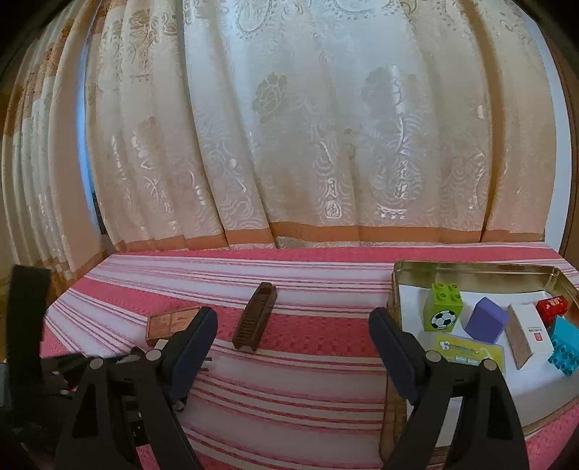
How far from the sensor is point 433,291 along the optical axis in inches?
7.11

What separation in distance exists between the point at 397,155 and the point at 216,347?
14.16 inches

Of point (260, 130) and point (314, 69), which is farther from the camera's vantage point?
point (260, 130)

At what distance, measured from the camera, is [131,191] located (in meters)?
0.388

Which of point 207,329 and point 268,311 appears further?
point 268,311

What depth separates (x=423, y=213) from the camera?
33.3 cm

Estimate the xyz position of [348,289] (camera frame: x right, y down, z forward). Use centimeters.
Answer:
(7.2, 5.2, 27.6)

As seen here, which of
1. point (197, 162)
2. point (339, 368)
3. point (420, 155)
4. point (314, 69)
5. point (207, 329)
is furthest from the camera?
point (197, 162)

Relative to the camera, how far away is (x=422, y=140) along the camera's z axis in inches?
10.66

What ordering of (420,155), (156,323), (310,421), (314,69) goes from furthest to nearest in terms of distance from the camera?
(420,155) → (314,69) → (156,323) → (310,421)

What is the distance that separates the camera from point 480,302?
5.95 inches

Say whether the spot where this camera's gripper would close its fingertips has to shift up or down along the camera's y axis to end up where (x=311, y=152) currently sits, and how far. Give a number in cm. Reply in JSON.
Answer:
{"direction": "up", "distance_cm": 18.3}

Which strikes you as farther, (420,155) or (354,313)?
(420,155)

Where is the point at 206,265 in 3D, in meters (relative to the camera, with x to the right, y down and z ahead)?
(-0.149, 0.030, 0.369)

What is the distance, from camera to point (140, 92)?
0.918ft

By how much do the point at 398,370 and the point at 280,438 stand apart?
0.116 meters

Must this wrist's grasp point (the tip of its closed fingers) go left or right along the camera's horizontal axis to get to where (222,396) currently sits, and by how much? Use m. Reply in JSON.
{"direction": "left", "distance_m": 0.061}

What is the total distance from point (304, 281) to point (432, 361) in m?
0.245

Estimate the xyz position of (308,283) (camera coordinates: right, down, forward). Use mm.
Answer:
(22, 47, 299)

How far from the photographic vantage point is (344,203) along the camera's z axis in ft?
1.142

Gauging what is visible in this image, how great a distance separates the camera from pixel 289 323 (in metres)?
0.233

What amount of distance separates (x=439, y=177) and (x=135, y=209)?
0.613 m

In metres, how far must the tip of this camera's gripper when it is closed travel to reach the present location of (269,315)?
0.125

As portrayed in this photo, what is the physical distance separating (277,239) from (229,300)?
0.595ft

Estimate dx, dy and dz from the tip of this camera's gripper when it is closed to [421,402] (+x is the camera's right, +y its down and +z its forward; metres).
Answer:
(0.037, 0.009, -0.084)

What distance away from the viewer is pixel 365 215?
36.1cm

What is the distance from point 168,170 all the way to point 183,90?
152 mm
